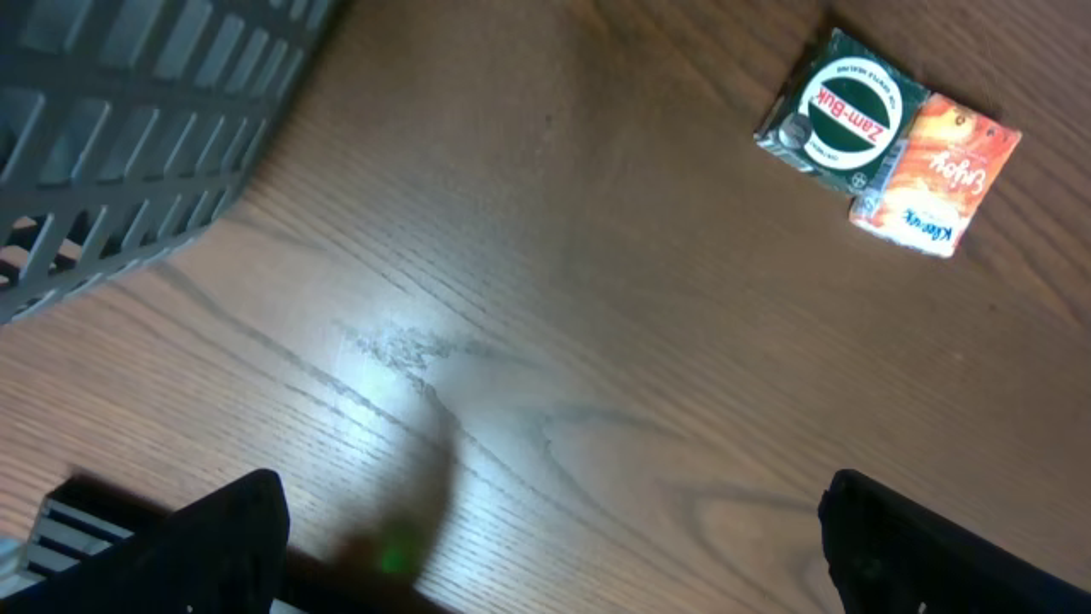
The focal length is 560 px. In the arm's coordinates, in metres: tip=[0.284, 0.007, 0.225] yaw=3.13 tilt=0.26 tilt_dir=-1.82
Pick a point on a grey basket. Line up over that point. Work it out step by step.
Grey basket: at (149, 84)
Going straight down, the gripper lands at: (523, 284)
Gap right in the picture: about -0.114 m
Gap up in the picture: about 0.084 m
Picture right, in the arm's axes = (cos(yaw), sin(yaw)) = (cos(3.13), sin(3.13)) = (-1.000, 0.012)
Picture up, in the arm's axes = (-sin(yaw), cos(yaw)) = (-0.012, -1.000)
Move = gap right * picture right + gap up * picture up = -0.114 * (-1.000, 0.012) + 0.084 * (-0.012, -1.000) = (0.113, -0.085) m
Target = tip + move = (0.284, 0.007) + (0.113, -0.085) = (0.397, -0.078) m
Distance to move = sqrt(0.113^2 + (-0.085)^2) = 0.141 m
Lined up already (within 0.02 m)? 0.141 >= 0.02, so no
